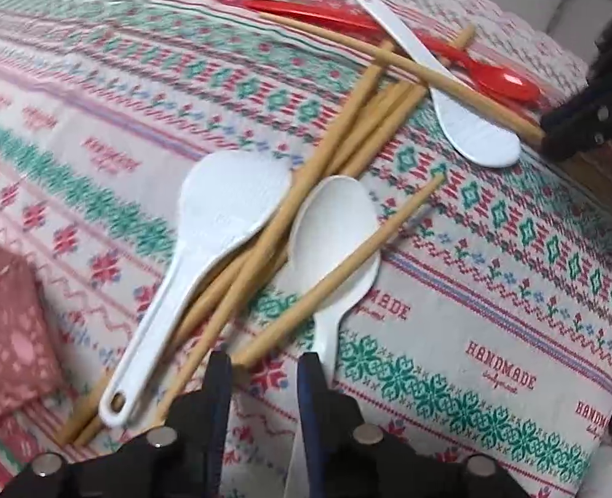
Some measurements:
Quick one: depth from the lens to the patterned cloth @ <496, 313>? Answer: approximately 0.168 metres
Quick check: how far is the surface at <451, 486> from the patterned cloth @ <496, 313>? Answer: approximately 0.120 metres
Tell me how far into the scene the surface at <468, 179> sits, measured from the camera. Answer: approximately 0.192 metres
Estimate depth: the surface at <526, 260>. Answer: approximately 0.177 metres
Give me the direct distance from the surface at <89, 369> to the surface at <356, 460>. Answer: approximately 0.141 metres
